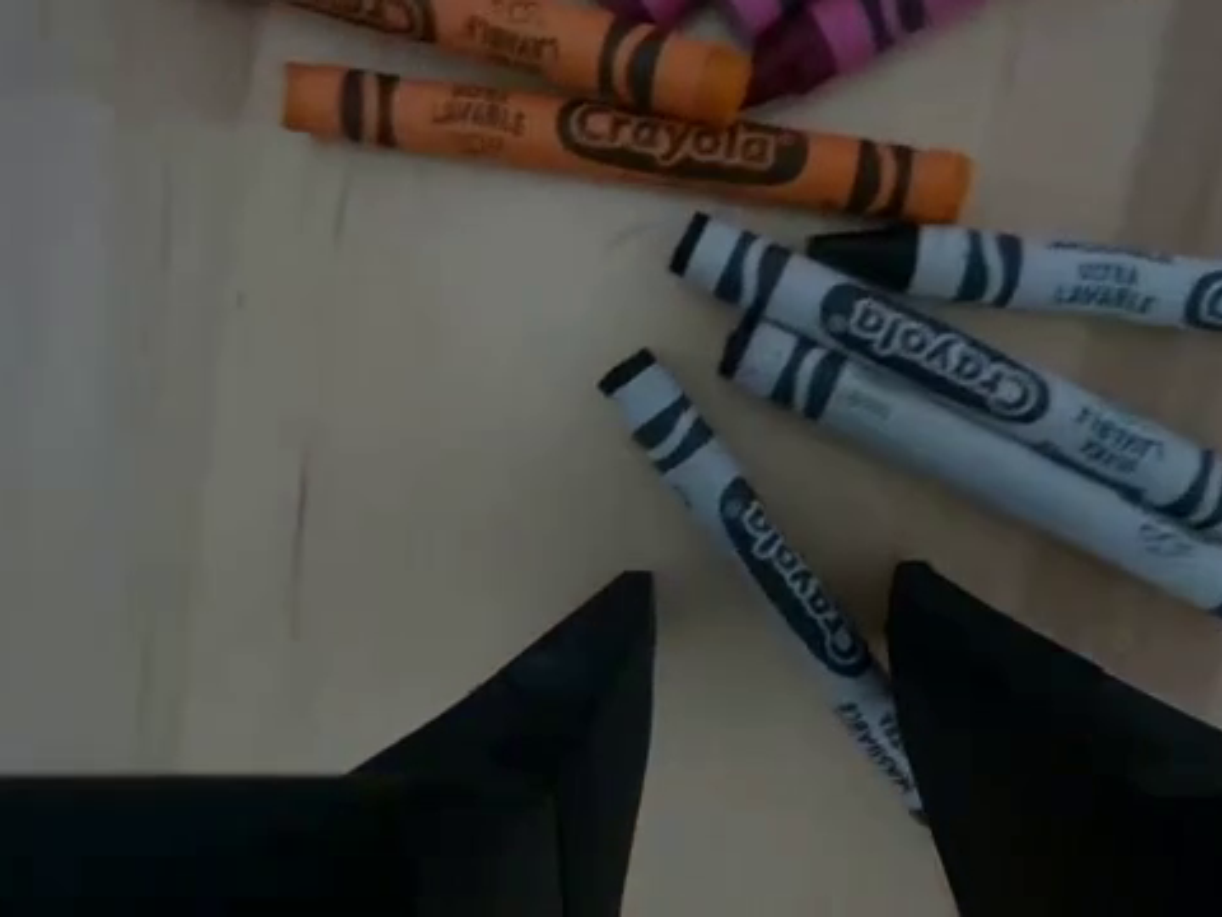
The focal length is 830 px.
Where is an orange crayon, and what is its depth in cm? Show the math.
Pixel: (749, 161)
Opposite edges: (287, 96), (965, 191)
Size in pixels = √((965 − 287)² + (191 − 96)²) = 685 px
True size ≈ 8.2 cm
Depth = focal length × true size / size in pixels = 830 × 8.2 / 685 = 9.9 cm
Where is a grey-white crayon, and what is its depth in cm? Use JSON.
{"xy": [1027, 403], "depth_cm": 10.1}
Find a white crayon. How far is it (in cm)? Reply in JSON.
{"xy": [948, 263], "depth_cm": 9.8}
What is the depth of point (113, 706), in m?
0.120
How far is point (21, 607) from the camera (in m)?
0.118
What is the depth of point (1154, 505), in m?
0.101
